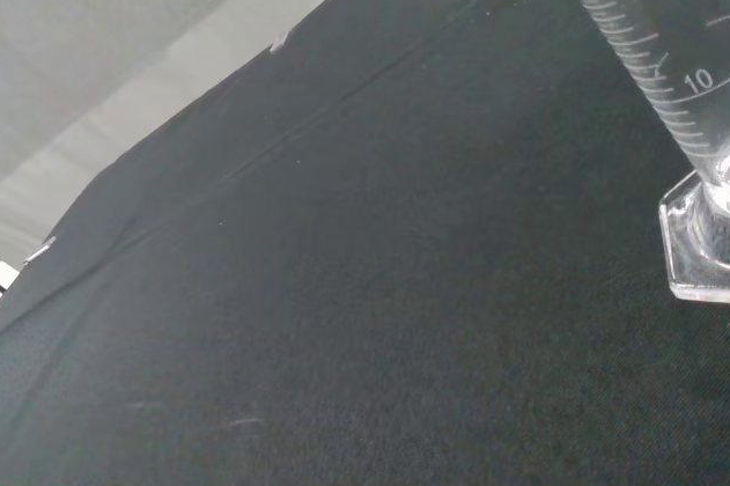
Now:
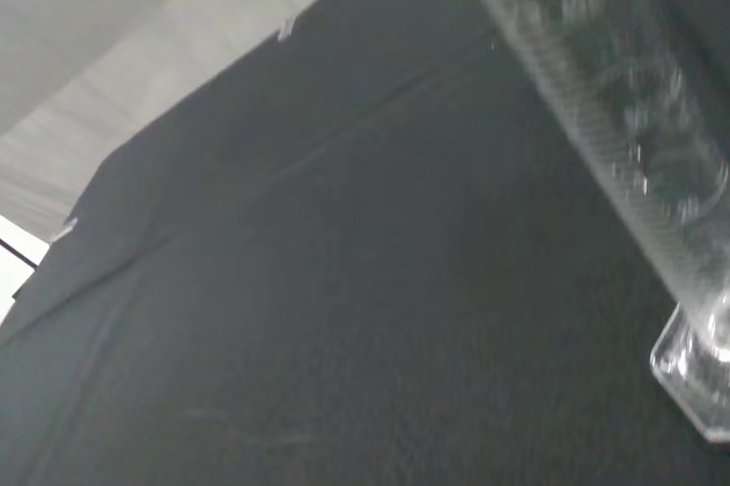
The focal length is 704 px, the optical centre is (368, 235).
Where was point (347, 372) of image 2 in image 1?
[309, 342]
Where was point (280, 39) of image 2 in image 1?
[272, 50]
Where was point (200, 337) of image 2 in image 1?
[156, 328]
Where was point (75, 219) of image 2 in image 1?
[53, 238]
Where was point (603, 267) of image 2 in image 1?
[610, 194]
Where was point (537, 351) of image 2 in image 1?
[530, 291]
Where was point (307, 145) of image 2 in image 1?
[288, 134]
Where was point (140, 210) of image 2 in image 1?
[116, 218]
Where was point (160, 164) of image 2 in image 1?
[141, 176]
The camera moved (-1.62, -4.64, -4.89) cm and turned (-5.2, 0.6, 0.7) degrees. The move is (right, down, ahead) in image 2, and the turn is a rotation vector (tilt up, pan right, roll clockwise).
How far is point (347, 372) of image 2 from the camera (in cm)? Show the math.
In image 1: (309, 342)
Lens distortion: small
Corrected for the turn = (309, 342) rotated by (5.2, -0.6, -0.7) degrees = (303, 278)
Disparity in y = 278 - 372 = -94 px
Pixels from centre = 278 - 235 = 43 px
Depth = (focal length · move down - pixels from centre · move ahead) / disparity = (704 · (-4.64) - 43 · (-4.89)) / (-94) = (-3266.56 - (-210.27)) / (-94) = -3056.29 / (-94) = 32.5 cm
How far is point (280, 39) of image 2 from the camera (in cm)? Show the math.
In image 1: (272, 50)
Lens distortion: small
Corrected for the turn = (272, 50) rotated by (5.2, -0.6, -0.7) degrees = (259, -19)
Disparity in y = -19 - 39 = -58 px
Pixels from centre = -19 - 235 = -254 px
Depth = (focal length · move down - pixels from centre · move ahead) / disparity = (704 · (-4.64) - (-254) · (-4.89)) / (-58) = (-3266.56 - 1242.06) / (-58) = -4508.62 / (-58) = 77.7 cm
